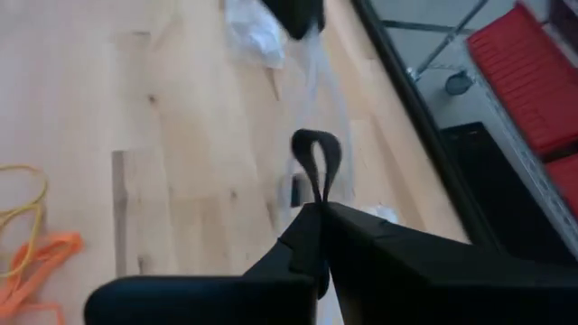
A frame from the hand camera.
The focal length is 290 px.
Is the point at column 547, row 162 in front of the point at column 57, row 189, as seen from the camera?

No.

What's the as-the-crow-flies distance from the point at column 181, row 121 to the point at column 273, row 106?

0.105 m.

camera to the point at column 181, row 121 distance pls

0.300 m.

